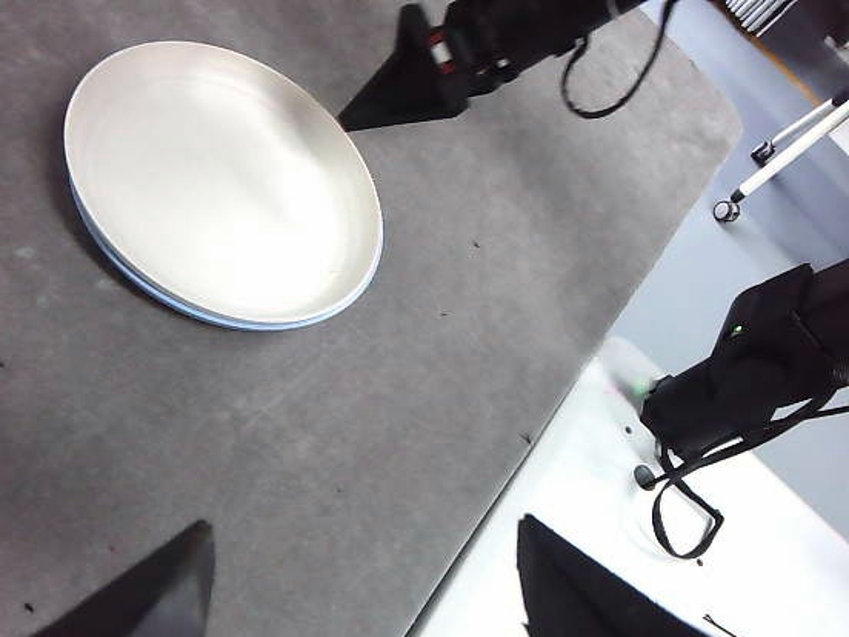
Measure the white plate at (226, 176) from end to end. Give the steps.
True size ~ 20.6 cm
Edge pixels: (68, 106), (376, 270)
Size in pixels = sqrt((376 - 68)**2 + (270 - 106)**2) = 349 px
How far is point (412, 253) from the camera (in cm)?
51.8
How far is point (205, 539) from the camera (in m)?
0.12
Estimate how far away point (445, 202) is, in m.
0.56
